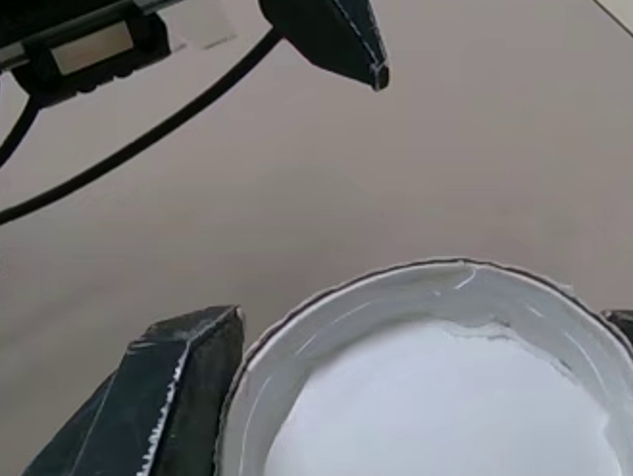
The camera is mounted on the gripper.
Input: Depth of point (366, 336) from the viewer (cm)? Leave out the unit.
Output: 9.5
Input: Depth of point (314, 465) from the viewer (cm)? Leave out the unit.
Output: 8.3
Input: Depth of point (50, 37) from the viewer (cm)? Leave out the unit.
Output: 18.0
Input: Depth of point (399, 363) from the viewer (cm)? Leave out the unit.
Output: 9.2
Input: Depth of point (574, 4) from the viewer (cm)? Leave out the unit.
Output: 49.5
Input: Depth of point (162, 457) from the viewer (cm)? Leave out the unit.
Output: 6.7
